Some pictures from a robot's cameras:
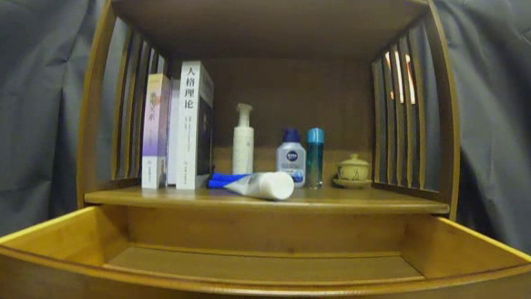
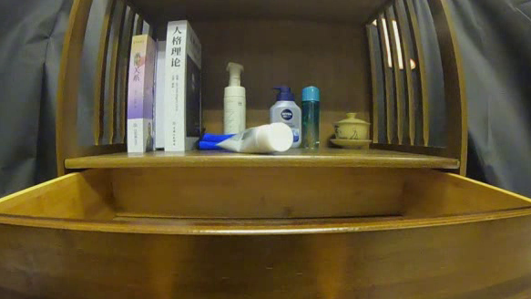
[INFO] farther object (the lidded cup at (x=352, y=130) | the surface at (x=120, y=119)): the lidded cup at (x=352, y=130)
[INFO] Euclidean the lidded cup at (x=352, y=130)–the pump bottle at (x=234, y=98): 24.5 centimeters
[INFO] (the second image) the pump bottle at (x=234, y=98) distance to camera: 57.9 centimeters
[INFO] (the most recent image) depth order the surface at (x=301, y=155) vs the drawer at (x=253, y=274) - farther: the surface at (x=301, y=155)
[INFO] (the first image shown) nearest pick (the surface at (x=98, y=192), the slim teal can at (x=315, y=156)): the surface at (x=98, y=192)
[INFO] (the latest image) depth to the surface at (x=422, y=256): 13.0 centimeters
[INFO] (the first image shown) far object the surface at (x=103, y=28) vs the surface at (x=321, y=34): the surface at (x=321, y=34)
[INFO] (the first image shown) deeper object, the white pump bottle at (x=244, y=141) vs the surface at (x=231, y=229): the white pump bottle at (x=244, y=141)
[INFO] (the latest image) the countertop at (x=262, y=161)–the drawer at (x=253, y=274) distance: 21.9 centimeters
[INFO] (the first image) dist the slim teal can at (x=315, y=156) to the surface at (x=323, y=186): 10.9 centimeters
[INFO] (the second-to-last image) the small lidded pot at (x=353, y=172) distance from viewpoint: 61.8 centimeters
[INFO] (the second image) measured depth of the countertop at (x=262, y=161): 33.9 centimeters
